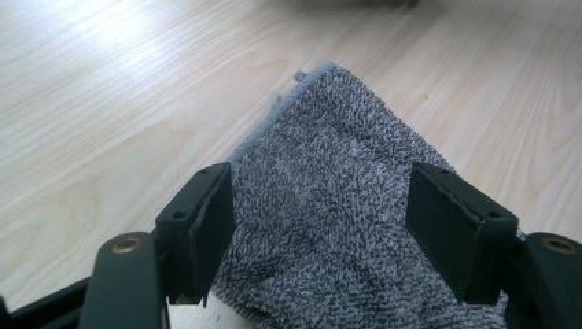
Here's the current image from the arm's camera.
What's the depth to the cloth seen at [323, 158] in centimetres? Reply in plain English. 14.1 centimetres.
How far away does pixel [549, 170] sit from the point where this was shot in centimetres? Reply in plain English. Around 17.5 centimetres.
Distance from pixel [549, 170] to the cloth seen at [323, 158] in centimetres? Reply in plain English. approx 14.2 centimetres
What's the distance to pixel [315, 93] from the camera position in centimetres? Reply in plain English. Estimated at 14.7 centimetres.
I need the actual distance from pixel [353, 21] to pixel [315, 93], not the on-screen one. Report lengths in centimetres. Reply in plain English. roughly 11.9 centimetres
What's the camera's distance to pixel [353, 21] in centimetres? Reply in plain English. I'd say 23.1 centimetres.
Not the pixel distance, the real one: how far is pixel [375, 77] from pixel [323, 99] in centimetres? Reply in plain English. About 7.3 centimetres, straight-line.
